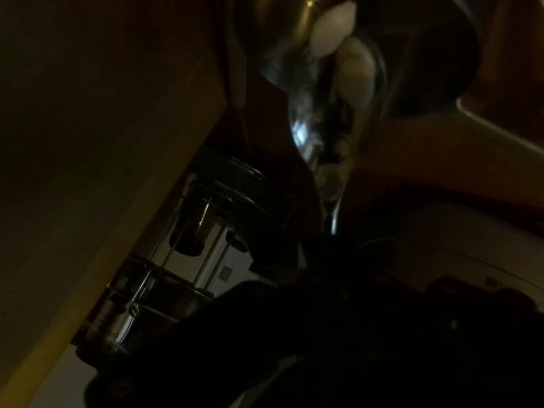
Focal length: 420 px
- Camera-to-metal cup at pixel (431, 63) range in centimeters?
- approximately 16.6 centimeters
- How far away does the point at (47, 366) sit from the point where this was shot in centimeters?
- approximately 25.8 centimeters
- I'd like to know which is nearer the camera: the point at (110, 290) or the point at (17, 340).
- the point at (17, 340)
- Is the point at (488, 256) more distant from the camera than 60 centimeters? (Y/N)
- N
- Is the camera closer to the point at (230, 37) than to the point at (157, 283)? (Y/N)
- Y
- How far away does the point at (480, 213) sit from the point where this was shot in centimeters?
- approximately 28.8 centimeters
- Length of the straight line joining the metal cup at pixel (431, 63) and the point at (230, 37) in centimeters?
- approximately 12.1 centimeters
